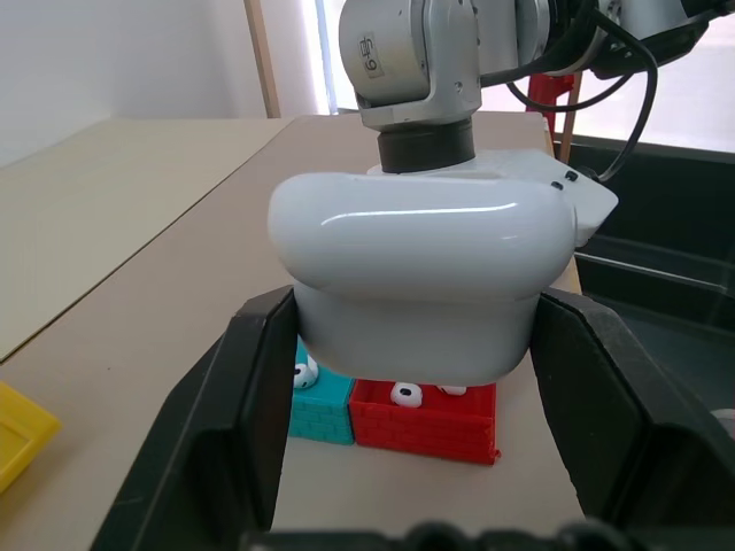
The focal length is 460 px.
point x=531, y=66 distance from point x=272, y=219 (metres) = 0.216
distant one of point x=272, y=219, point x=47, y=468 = point x=47, y=468
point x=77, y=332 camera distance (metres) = 0.336
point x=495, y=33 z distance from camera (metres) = 0.228
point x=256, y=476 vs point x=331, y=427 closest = point x=256, y=476
